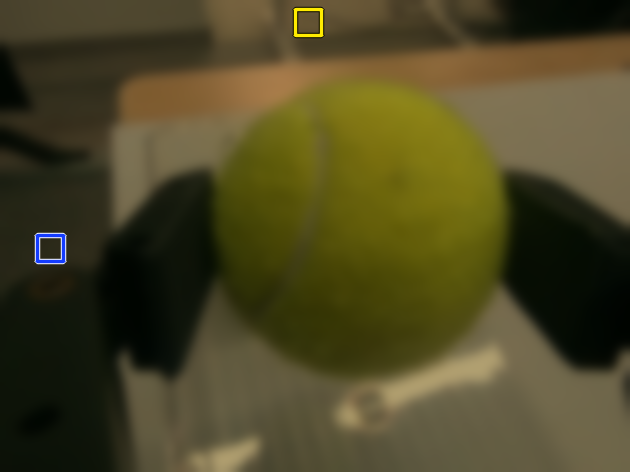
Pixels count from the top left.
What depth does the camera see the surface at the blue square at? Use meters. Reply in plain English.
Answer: Around 1.041 m.
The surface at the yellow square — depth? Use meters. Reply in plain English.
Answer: 1.883 m, roughly.
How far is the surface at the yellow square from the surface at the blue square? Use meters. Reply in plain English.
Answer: That's roughly 1.424 m.
